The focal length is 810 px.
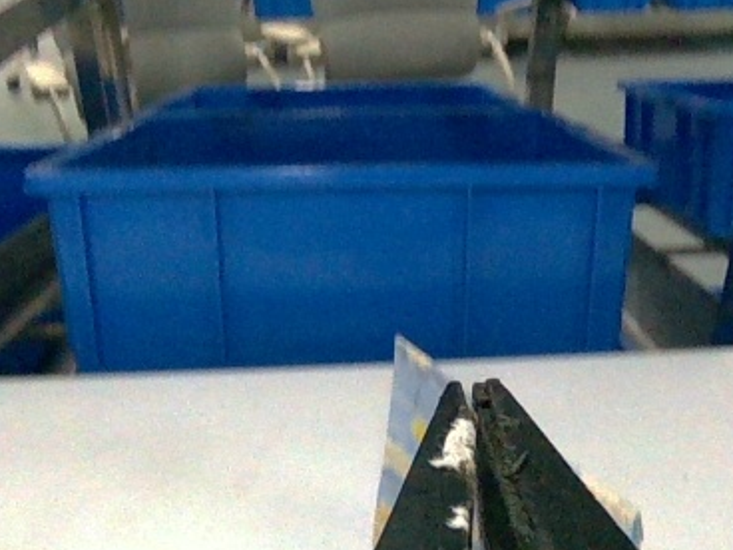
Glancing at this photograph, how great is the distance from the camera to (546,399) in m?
0.536

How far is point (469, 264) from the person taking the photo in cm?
61.6

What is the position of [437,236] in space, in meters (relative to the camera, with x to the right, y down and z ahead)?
(0.053, -0.030, 0.607)

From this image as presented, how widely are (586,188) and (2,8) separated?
663mm

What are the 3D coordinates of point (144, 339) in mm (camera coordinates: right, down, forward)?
(-172, 50, 637)

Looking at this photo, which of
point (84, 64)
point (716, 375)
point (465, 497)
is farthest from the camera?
point (84, 64)

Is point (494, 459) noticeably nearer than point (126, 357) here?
Yes

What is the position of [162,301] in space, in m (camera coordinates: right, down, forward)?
(-0.156, 0.020, 0.625)

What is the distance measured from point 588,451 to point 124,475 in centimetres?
28.1

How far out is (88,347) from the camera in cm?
63.5

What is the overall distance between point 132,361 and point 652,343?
47.3 centimetres

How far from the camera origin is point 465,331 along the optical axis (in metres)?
0.638

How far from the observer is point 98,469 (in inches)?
19.61

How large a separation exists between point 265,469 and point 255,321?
164mm

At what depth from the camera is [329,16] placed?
178.3 centimetres

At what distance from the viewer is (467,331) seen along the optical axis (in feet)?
2.095

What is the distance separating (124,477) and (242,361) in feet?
0.554

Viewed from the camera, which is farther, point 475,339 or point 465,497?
point 475,339

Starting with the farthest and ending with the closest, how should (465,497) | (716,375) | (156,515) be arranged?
(716,375), (156,515), (465,497)

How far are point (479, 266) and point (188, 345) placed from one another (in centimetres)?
23.4

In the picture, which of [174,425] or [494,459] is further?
[174,425]

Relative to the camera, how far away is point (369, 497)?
471mm

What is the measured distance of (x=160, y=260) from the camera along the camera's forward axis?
0.612 m
